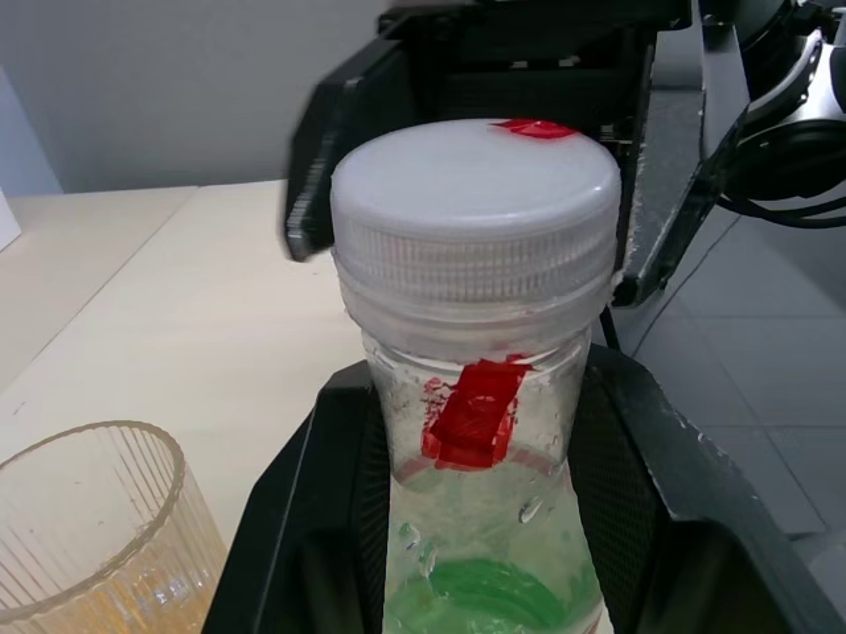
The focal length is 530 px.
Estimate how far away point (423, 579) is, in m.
0.101
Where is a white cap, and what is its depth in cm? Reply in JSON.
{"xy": [477, 225], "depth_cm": 5.5}
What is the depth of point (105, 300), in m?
0.429
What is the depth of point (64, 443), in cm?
17.5
